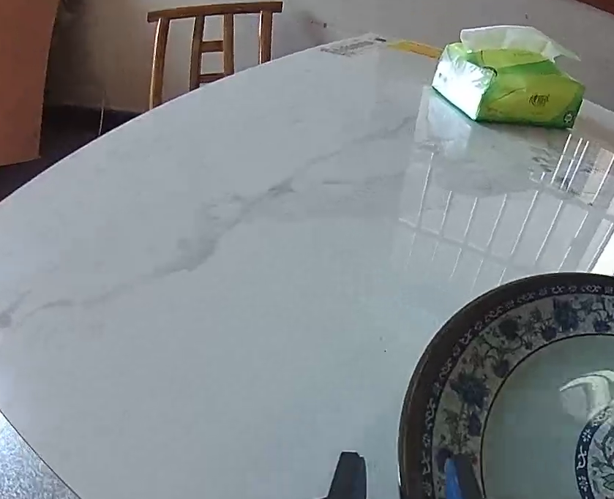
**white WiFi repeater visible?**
No.

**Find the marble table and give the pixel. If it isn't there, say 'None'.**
(206, 294)

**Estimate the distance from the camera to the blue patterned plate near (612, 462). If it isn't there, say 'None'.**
120 millimetres.

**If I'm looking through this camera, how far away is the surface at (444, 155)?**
327 millimetres.

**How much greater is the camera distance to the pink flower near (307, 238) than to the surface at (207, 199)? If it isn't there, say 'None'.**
None

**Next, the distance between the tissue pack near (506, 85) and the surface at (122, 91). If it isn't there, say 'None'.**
1797 millimetres.

